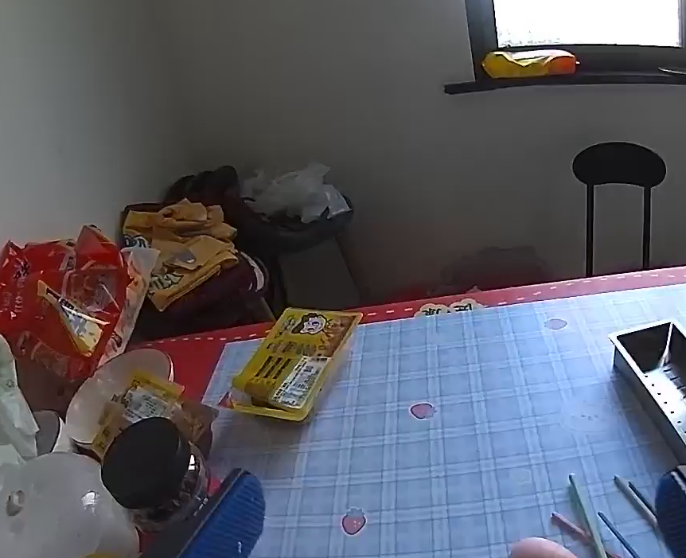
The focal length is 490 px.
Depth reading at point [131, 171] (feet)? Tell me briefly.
Its depth is about 3.7 feet.
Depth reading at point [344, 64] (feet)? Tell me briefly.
Its depth is about 4.1 feet.
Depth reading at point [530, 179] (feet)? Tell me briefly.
Its depth is about 4.4 feet.
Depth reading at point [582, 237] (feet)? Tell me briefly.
Its depth is about 4.6 feet.
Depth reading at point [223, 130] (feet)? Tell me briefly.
Its depth is about 4.5 feet.
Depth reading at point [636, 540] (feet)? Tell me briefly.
Its depth is about 1.1 feet.
